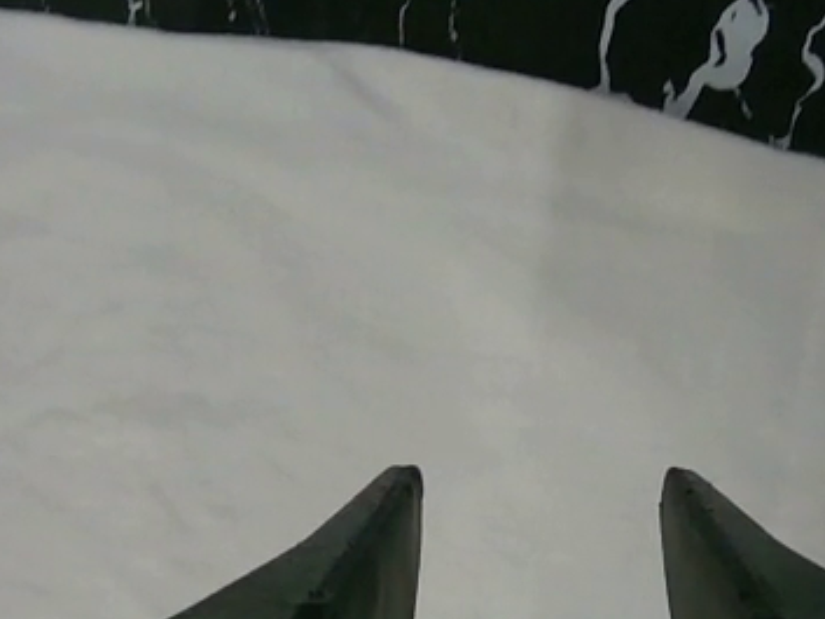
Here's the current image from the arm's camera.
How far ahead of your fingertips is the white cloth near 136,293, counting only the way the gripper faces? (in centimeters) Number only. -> 10.5
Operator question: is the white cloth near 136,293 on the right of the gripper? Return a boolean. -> False
